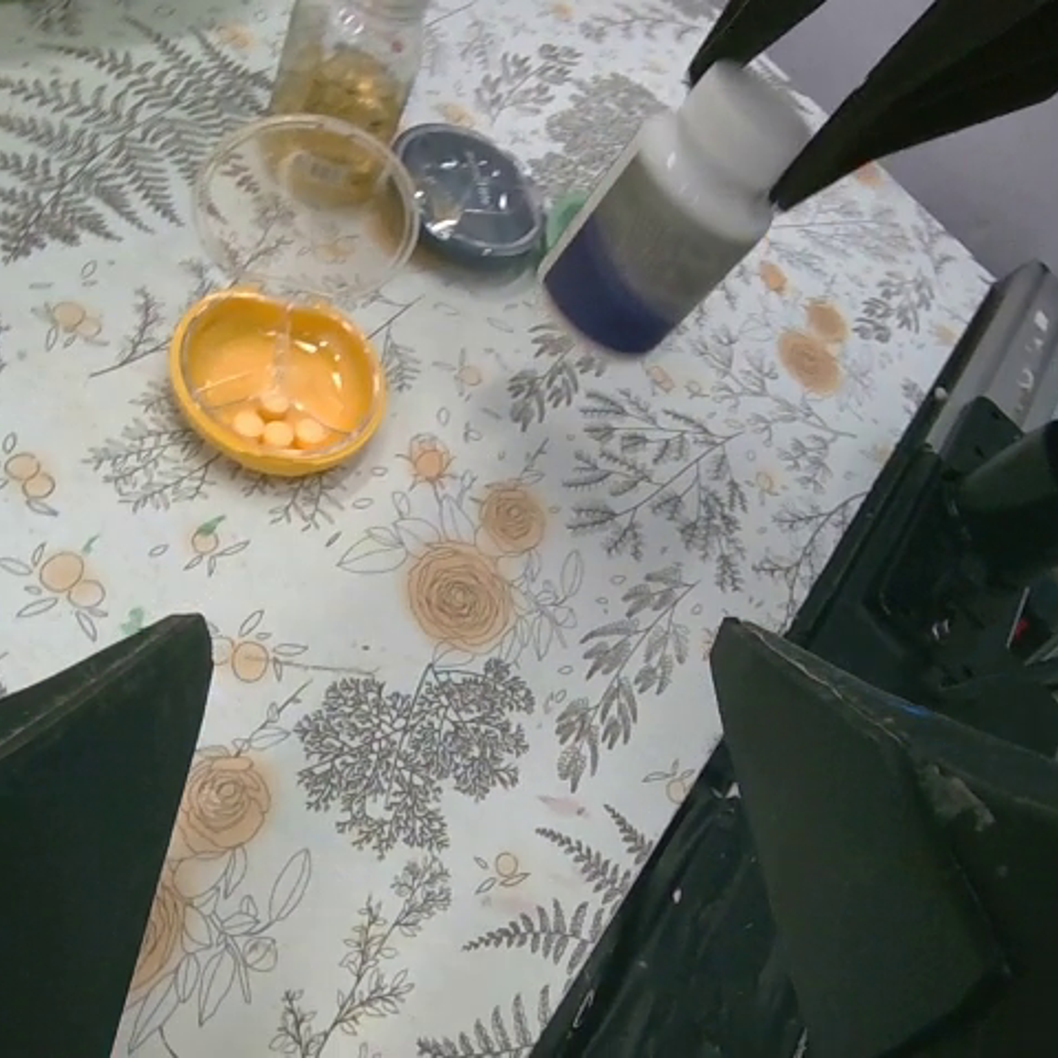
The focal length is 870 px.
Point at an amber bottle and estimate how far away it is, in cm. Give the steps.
Pixel: (344, 67)
Edge pixels: (286, 41), (416, 74)
Size in pixels = sqrt((416 - 286)^2 + (74 - 41)^2) = 134 px
Actual size: about 4.9 cm
Distance = focal length * actual size / size in pixels = 870 * 4.9 / 134 = 31.8 cm
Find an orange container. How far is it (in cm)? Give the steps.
Pixel: (276, 380)
Edge pixels: (170, 366), (384, 407)
Size in pixels = sqrt((384 - 170)^2 + (407 - 366)^2) = 218 px
Actual size: about 7.3 cm
Distance = focal length * actual size / size in pixels = 870 * 7.3 / 218 = 29.1 cm
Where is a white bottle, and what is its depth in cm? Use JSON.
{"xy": [664, 221], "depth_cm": 25.5}
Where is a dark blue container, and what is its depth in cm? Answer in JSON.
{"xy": [466, 195], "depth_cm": 37.3}
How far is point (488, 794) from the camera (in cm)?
27.8
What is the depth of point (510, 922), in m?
0.262
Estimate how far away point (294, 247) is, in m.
0.344
